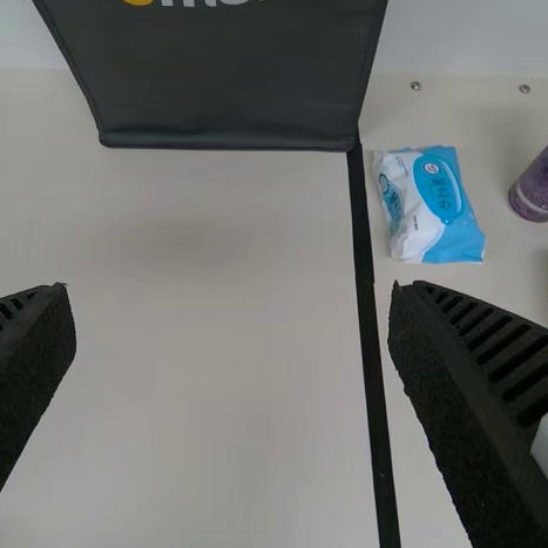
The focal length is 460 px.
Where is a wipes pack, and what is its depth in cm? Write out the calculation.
Position in the image: (434, 228)
Edges: (419, 151), (441, 262)
Apparent size = sqrt((441 - 419)^2 + (262 - 151)^2) = 113 px
True size ≈ 11.6 cm
Depth = focal length * true size / apparent size = 460 * 11.6 / 113 = 47.2 cm
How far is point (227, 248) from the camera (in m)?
0.483
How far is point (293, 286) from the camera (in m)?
0.466
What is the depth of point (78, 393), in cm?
41.9
